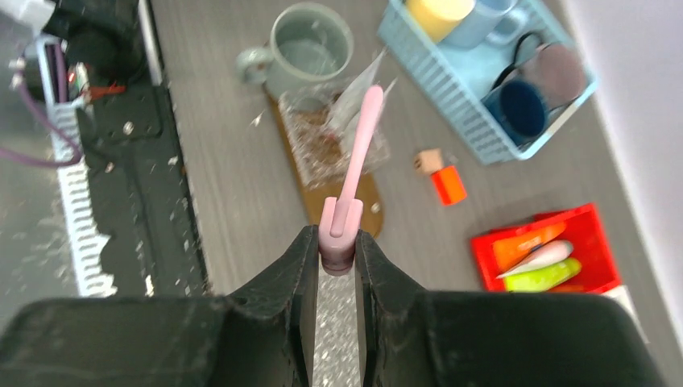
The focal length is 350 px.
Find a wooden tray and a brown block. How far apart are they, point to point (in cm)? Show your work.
Wooden tray: pixel (370, 205), depth ≈ 46.5 cm
Brown block: pixel (428, 161), depth ≈ 49.2 cm
Difference across the image ≈ 10.3 cm
Depth difference = 49.2 - 46.5 = 2.7 cm
Distance = √(difference across the image² + depth difference²) = √(10.3² + 2.7²) = 10.6 cm
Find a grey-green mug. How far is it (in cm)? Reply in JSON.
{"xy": [311, 42], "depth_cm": 45.7}
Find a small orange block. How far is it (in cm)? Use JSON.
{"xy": [449, 184], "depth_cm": 50.0}
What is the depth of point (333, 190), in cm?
45.6
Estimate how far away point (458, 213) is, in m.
0.525
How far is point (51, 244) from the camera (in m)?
0.386
